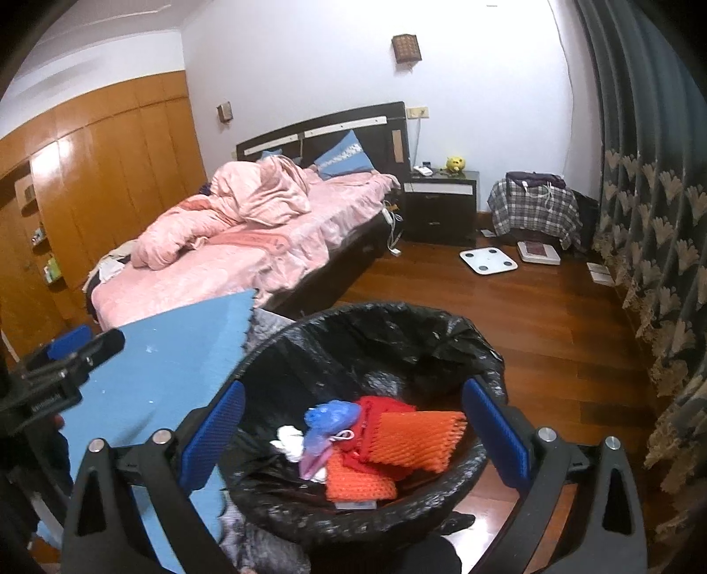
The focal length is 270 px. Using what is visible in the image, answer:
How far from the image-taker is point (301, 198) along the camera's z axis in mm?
1229

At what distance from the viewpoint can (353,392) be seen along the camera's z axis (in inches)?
16.30

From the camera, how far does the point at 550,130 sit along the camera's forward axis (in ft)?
3.931

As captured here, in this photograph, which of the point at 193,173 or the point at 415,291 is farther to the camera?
the point at 193,173

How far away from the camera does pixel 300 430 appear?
1.243 ft

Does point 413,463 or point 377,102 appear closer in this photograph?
point 413,463

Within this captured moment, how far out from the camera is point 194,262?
38.15 inches

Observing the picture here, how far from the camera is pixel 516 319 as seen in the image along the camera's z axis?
1.059 metres

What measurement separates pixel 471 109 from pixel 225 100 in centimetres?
265.0

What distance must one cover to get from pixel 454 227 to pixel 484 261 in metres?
0.321

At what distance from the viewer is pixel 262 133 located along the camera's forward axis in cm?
232.6

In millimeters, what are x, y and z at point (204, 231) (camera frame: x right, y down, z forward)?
(-737, -349, 1168)

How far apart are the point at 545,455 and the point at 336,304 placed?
1323mm

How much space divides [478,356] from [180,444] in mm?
290

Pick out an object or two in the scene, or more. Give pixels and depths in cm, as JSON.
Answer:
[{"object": "black bag", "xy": [380, 309], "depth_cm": 41.1}, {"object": "blue foam mat", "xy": [168, 353], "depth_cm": 42.4}, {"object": "crumpled blue plastic bag", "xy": [332, 415], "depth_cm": 30.9}]

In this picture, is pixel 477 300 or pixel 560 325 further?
pixel 477 300

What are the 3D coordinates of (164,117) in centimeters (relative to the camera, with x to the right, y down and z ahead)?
(-240.5, -233.8, 220.2)

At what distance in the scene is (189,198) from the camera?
1.416 meters
